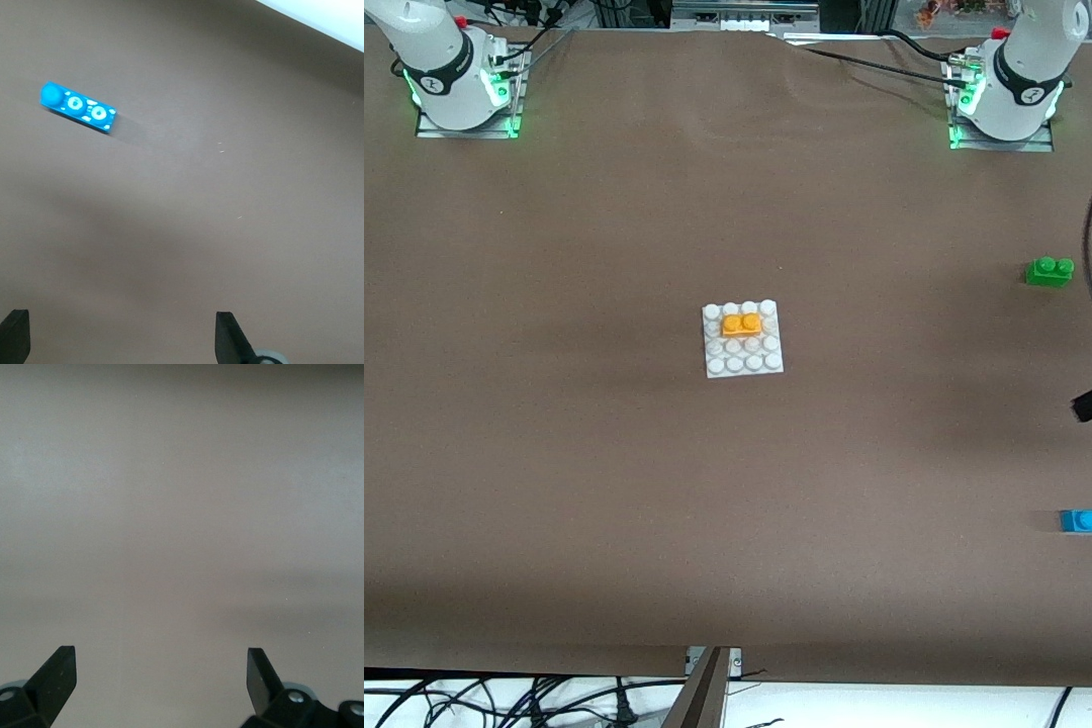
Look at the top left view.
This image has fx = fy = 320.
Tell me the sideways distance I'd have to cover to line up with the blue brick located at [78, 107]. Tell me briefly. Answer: About 7.2 cm left.
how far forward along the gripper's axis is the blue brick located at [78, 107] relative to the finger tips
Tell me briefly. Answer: 24.9 cm forward.
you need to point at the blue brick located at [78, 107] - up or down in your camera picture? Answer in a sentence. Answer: The answer is up.
